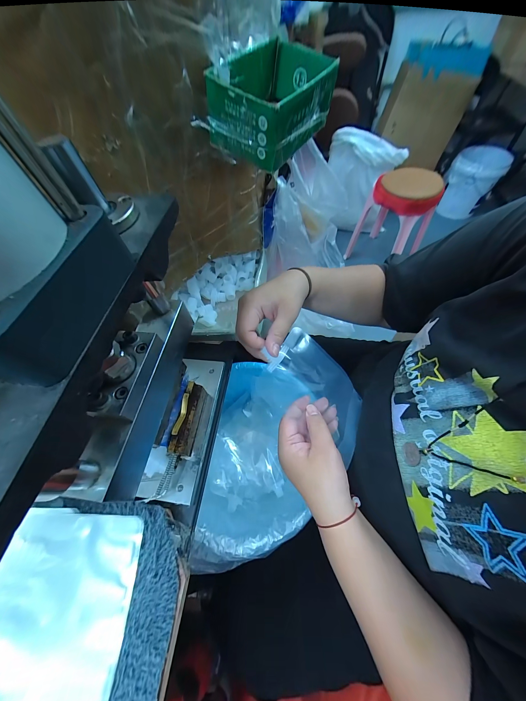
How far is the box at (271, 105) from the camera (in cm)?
28.8
